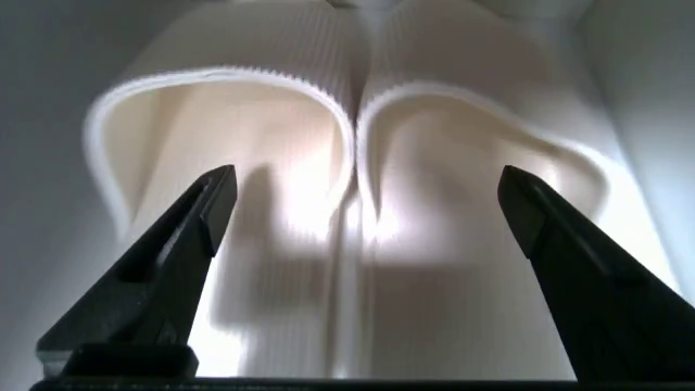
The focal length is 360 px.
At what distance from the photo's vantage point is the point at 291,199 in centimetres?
14.1

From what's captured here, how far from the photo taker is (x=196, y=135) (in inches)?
6.04

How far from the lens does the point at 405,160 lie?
5.98 inches

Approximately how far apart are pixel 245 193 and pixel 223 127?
3.4 centimetres

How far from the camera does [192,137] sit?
0.153 metres

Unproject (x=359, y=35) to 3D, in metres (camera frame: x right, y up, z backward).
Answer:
(0.007, 0.084, -0.188)

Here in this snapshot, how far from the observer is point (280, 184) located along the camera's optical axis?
0.144 metres

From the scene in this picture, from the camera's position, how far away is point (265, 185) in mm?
144

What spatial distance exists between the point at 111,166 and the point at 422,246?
12.0cm

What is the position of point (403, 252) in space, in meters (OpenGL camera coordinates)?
(0.022, -0.022, -0.136)

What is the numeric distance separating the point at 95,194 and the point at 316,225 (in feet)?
0.316

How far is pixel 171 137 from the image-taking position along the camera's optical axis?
0.152 metres

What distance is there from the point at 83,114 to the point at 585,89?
0.783 feet

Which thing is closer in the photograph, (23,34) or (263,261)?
(263,261)

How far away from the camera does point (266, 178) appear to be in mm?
145

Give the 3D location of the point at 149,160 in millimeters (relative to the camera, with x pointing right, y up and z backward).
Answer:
(-81, 14, -147)

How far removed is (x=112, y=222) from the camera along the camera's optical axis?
5.70 inches

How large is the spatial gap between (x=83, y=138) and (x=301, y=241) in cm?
11.5
